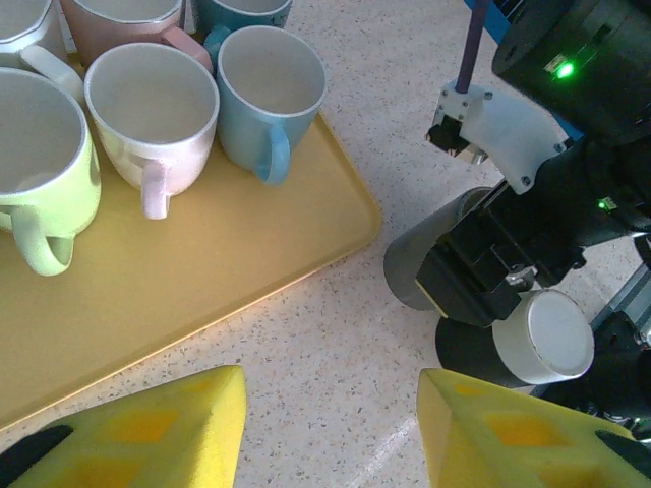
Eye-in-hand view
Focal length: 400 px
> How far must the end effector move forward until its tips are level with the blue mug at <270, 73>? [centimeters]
27.0 centimeters
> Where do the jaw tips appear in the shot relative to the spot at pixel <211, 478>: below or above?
above
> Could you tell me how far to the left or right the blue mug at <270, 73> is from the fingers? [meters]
left: 0.050 meters
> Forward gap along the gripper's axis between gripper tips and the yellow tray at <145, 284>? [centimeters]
19.0 centimeters
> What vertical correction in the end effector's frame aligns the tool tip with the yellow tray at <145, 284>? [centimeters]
down: 9.6 centimeters
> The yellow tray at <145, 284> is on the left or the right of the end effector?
left
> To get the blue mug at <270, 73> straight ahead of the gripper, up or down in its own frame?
up
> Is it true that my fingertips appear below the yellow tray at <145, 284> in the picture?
yes
